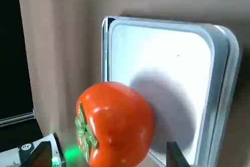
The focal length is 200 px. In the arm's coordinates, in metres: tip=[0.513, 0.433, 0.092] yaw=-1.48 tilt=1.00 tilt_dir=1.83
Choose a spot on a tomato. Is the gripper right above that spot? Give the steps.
Tomato: at (115, 127)
Going straight down, the gripper lands at: (125, 137)
Gap right in the picture: about -0.005 m
Gap up in the picture: about 0.010 m
Picture right, in the arm's axes = (cos(yaw), sin(yaw)) = (cos(-1.48), sin(-1.48)) = (0.091, -0.996)
Picture up, in the arm's axes = (-sin(yaw), cos(yaw)) = (0.996, 0.091)
Move = gap right * picture right + gap up * picture up = -0.005 * (0.091, -0.996) + 0.010 * (0.996, 0.091) = (0.010, 0.006) m
Target = tip + move = (0.513, 0.433) + (0.010, 0.006) = (0.523, 0.439) m
Distance to move = sqrt(0.010^2 + 0.006^2) = 0.012 m
Lined up (within 0.02 m)? 0.012 < 0.02, so yes
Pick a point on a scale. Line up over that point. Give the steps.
Scale: at (170, 69)
Going straight down, the gripper lands at: (125, 137)
Gap right in the picture: about 0.003 m
Gap up in the picture: about 0.053 m
Picture right, in the arm's axes = (cos(yaw), sin(yaw)) = (cos(-1.48), sin(-1.48)) = (0.091, -0.996)
Picture up, in the arm's axes = (-sin(yaw), cos(yaw)) = (0.996, 0.091)
Move = gap right * picture right + gap up * picture up = 0.003 * (0.091, -0.996) + 0.053 * (0.996, 0.091) = (0.053, 0.002) m
Target = tip + move = (0.513, 0.433) + (0.053, 0.002) = (0.566, 0.435) m
Distance to move = sqrt(0.053^2 + 0.002^2) = 0.053 m
Lined up before the move (within 0.02 m)? 0.053 >= 0.02, so no
